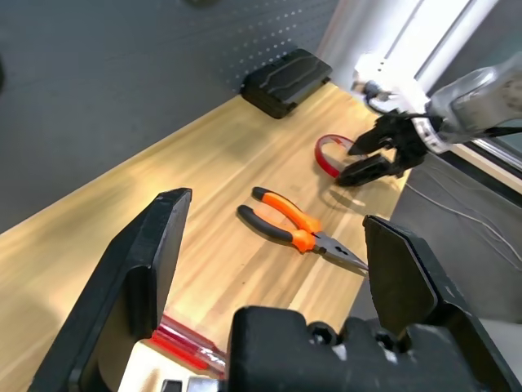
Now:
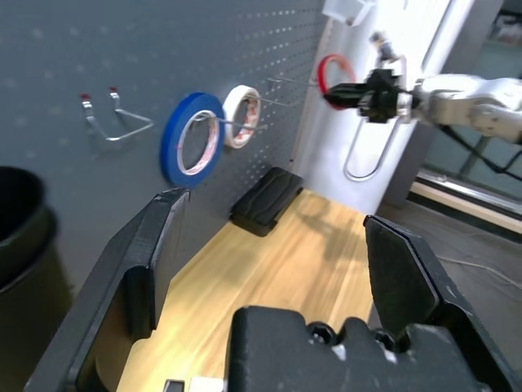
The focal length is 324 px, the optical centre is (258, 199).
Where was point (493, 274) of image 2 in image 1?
[487, 230]
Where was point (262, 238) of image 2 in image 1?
[276, 120]
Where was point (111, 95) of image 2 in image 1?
out of view
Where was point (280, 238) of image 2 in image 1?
[298, 123]
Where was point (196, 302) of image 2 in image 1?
[190, 169]
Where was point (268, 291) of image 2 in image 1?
[277, 174]
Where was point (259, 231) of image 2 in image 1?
[275, 111]
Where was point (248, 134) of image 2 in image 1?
out of view
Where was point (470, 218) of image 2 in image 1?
[477, 173]
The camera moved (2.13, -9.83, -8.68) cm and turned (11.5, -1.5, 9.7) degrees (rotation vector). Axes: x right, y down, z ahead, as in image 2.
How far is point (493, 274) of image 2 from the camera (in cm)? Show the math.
Match in image 1: (487, 230)
Lens distortion: small
With the camera's turn undone = (487, 230) rotated by (-11.5, 1.5, -9.7) degrees = (514, 256)
Disparity in x = 514 − 493 = 21 px
Pixels from centre = 514 − 258 = 256 px
Depth = (focal length × move right − pixels from centre × move ahead) ÷ disparity = (324 × 2.13 − 256 × (-8.68)) ÷ 21 = (690.12 − (-2222.08)) ÷ 21 = 2912.2 ÷ 21 = 138.7 cm
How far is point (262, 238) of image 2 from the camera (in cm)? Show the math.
Match in image 1: (276, 120)
Lens distortion: small
With the camera's turn undone = (276, 120) rotated by (-11.5, 1.5, -9.7) degrees = (276, 184)
Disparity in y = 184 − 238 = -54 px
Pixels from centre = 184 − 199 = -15 px
Depth = (focal length × move down − pixels from centre × move ahead) ÷ disparity = (324 × (-9.83) − (-15) × (-8.68)) ÷ (-54) = (-3184.92 − 130.2) ÷ (-54) = -3315.12 ÷ (-54) = 61.4 cm
